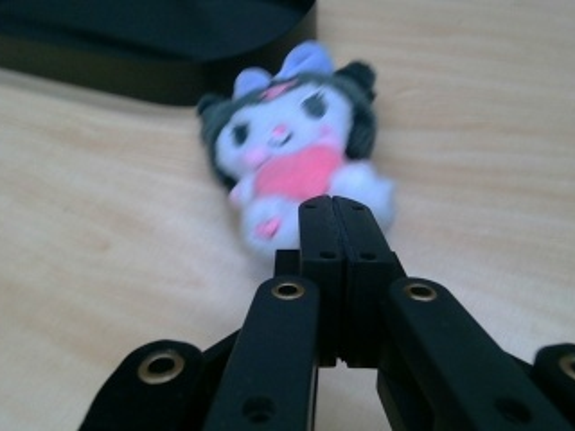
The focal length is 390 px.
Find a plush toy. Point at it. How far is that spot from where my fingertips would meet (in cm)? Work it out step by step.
Where the fingertips would meet: pixel (328, 238), depth ≈ 11.2 cm
Plush toy: pixel (288, 133), depth ≈ 15.4 cm
Ahead = object depth − fingertip depth = 15.4 − 11.2 = 4.2 cm
Right of the fingertips ≈ -1.2 cm
Down from the fingertips ≈ -3.9 cm
Straight-line distance = √(ahead² + right² + down²) = √(4.2² + (-1.2)² + (-3.9)²) = 5.9 cm
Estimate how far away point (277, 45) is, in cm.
22.1
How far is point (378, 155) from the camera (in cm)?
20.1
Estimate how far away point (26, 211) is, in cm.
19.0
